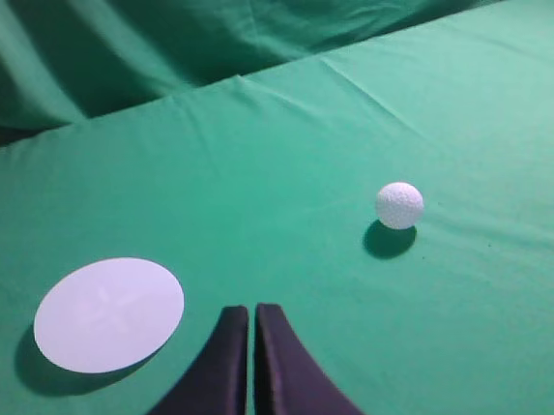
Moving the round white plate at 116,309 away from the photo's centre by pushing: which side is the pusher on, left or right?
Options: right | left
right
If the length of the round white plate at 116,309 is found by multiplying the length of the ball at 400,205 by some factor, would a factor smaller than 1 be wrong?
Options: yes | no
yes
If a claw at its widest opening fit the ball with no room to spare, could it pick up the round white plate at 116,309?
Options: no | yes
no
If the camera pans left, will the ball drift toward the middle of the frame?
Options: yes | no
no
